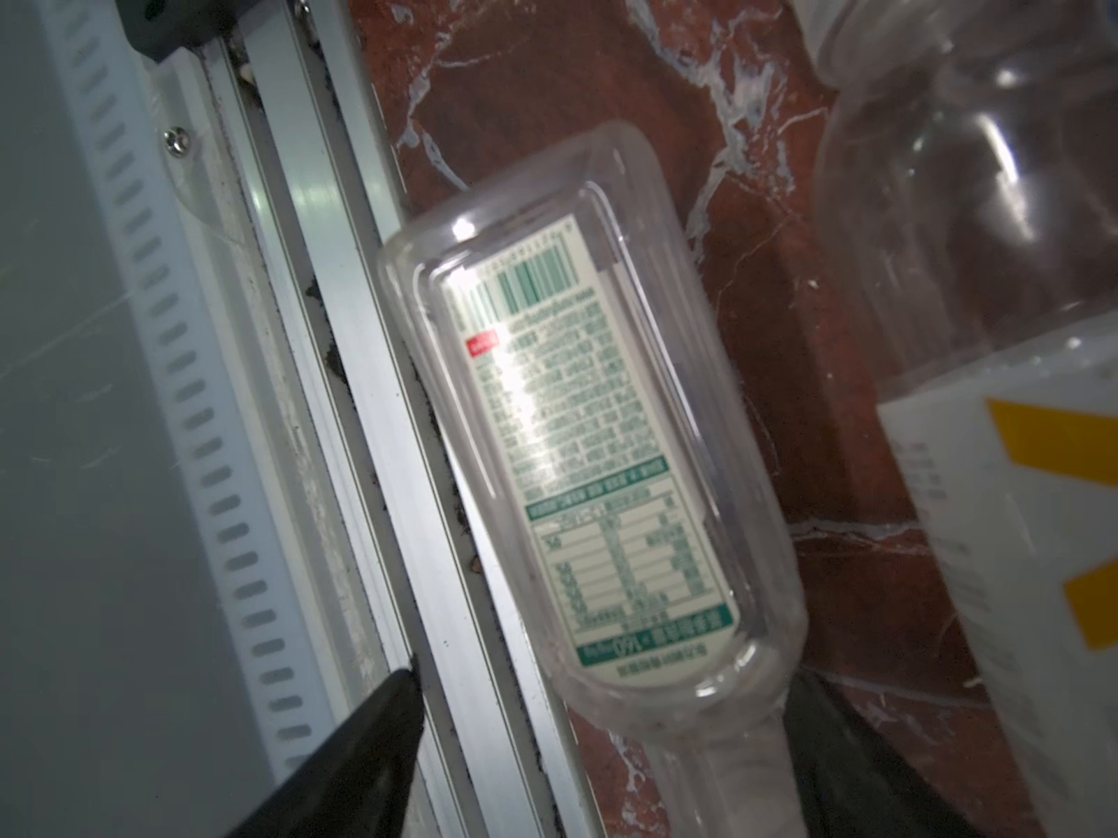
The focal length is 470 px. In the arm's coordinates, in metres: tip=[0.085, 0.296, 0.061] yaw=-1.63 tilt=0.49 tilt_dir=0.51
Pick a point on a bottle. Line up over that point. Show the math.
Bottle: pixel (547, 304)
Where the gripper would land: (640, 586)
Gap right in the picture ≈ -0.010 m
Gap up in the picture ≈ 0.073 m
Picture right, in the arm's axes = (cos(yaw), sin(yaw)) = (cos(-1.63), sin(-1.63)) = (-0.059, -0.998)
Picture up, in the arm's axes = (-sin(yaw), cos(yaw)) = (0.998, -0.059)
Move = gap right * picture right + gap up * picture up = -0.010 * (-0.059, -0.998) + 0.073 * (0.998, -0.059) = (0.073, 0.006) m
New position = tip + move = (0.085, 0.296) + (0.073, 0.006) = (0.158, 0.302) m
Length of the move = sqrt(0.073^2 + 0.006^2) = 0.073 m
Lined up to begin with (within 0.02 m)? 0.073 >= 0.02, so no
